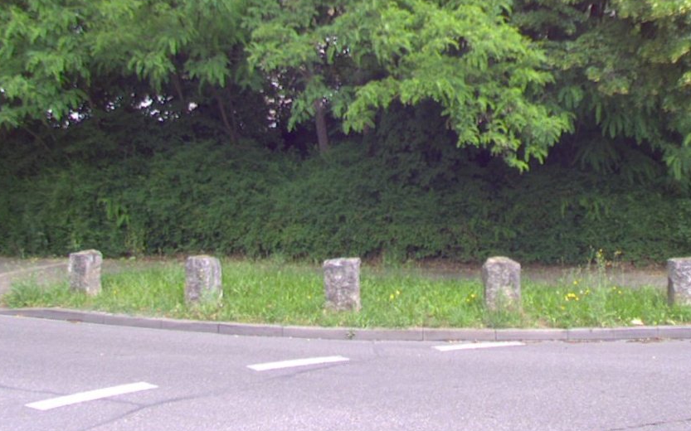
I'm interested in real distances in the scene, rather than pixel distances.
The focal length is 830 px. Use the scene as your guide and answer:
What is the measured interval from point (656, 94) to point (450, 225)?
13.9ft

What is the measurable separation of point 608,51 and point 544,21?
3.18 feet

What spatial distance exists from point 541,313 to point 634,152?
4.77 m

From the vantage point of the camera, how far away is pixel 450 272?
13.5 meters

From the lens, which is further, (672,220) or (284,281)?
(672,220)

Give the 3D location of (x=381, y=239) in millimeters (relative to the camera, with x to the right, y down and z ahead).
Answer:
(625, 396, 14001)

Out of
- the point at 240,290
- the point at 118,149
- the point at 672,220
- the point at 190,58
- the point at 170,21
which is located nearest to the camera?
the point at 240,290

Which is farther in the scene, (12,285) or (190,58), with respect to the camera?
(190,58)

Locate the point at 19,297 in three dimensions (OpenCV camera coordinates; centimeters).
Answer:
(-422, 103, 1089)

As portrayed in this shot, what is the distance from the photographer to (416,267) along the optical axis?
13832 millimetres

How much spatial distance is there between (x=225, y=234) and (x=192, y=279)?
10.1 feet

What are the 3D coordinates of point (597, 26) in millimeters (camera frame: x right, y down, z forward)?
(3613, -2623, 11675)

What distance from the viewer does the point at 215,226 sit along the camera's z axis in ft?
49.2

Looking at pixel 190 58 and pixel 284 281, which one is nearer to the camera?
pixel 284 281

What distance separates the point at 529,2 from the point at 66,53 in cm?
715

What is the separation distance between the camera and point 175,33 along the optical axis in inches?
486

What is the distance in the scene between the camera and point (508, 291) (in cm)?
945

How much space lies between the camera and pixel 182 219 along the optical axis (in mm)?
15280

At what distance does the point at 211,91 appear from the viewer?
1549cm

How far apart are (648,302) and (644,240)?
11.2 ft

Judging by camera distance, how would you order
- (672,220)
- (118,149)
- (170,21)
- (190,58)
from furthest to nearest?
(118,149)
(190,58)
(170,21)
(672,220)

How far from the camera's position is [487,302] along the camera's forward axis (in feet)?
31.2

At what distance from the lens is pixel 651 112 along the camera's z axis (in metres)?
11.5
